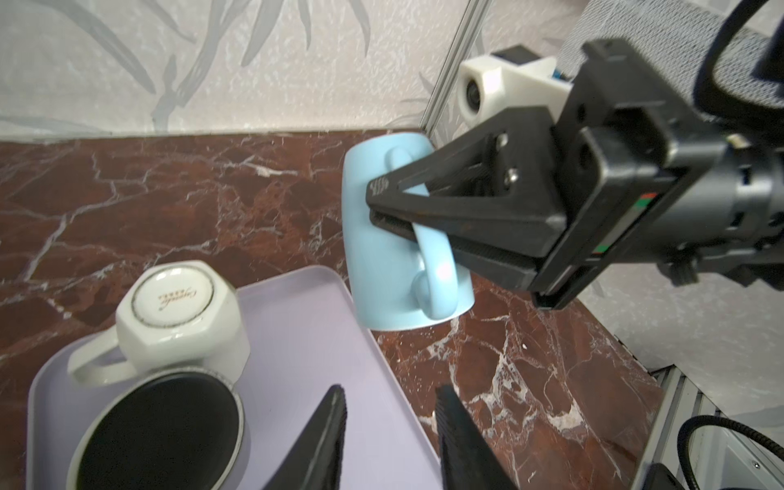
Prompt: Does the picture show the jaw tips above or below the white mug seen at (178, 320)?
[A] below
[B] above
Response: [A]

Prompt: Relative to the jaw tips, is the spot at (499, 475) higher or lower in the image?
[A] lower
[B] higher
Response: [A]

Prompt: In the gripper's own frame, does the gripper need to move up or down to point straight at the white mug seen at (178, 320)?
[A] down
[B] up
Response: [A]

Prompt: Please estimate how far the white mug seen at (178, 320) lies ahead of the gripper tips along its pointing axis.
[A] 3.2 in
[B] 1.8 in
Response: [A]

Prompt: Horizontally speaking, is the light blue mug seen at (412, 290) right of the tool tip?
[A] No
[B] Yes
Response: [B]

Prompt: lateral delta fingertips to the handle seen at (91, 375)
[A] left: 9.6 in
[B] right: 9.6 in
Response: [A]

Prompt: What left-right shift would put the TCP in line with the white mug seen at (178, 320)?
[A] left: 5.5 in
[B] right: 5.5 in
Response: [A]

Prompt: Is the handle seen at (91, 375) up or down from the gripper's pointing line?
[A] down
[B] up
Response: [A]

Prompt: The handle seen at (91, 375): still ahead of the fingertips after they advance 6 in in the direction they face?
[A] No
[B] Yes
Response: [A]

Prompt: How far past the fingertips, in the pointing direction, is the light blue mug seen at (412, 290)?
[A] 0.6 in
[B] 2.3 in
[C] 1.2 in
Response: [B]

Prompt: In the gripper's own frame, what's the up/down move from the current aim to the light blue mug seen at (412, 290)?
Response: Up: 0.1 in

